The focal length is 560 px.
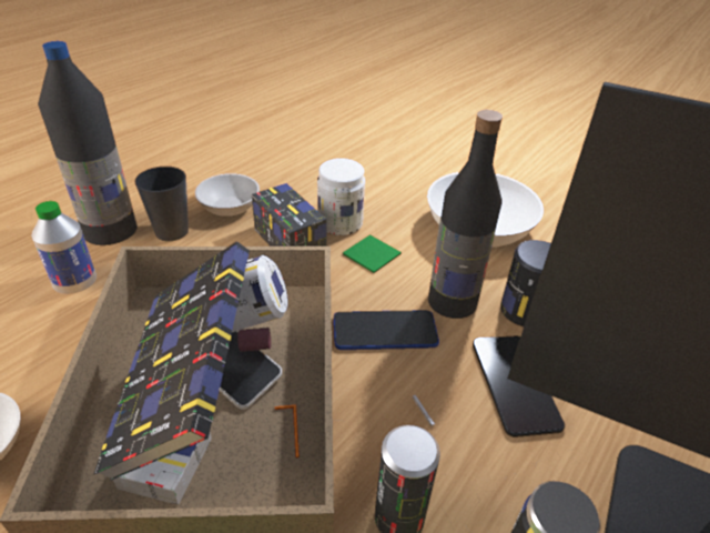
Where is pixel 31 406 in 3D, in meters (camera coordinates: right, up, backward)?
(-0.394, -0.171, -0.687)

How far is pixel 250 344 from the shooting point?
71.2 centimetres

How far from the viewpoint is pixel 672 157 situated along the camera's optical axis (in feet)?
1.265

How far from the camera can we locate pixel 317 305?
0.835 metres

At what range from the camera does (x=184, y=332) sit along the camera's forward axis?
600 millimetres

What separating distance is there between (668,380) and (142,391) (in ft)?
1.659

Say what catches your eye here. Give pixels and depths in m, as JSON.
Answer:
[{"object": "cup", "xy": [165, 202], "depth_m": 0.887}, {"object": "jar", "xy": [341, 195], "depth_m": 0.915}, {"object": "bowl", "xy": [226, 193], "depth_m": 1.048}, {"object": "bottle", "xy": [85, 149], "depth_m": 0.822}]

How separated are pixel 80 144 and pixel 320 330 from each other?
43.8cm

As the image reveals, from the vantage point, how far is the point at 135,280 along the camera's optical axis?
2.770 ft

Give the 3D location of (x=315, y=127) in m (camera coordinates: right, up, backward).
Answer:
(-0.090, 0.317, -1.285)

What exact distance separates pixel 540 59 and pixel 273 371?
54.20 inches

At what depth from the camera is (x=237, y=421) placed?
0.678m

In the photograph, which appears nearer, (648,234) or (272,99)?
(648,234)

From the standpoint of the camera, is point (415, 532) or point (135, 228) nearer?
point (415, 532)

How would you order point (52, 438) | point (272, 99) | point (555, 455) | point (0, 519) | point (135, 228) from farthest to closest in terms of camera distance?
1. point (272, 99)
2. point (135, 228)
3. point (555, 455)
4. point (52, 438)
5. point (0, 519)

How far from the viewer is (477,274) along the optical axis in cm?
77.9

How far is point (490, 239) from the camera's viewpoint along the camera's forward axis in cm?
74.8

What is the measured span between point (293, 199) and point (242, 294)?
288mm
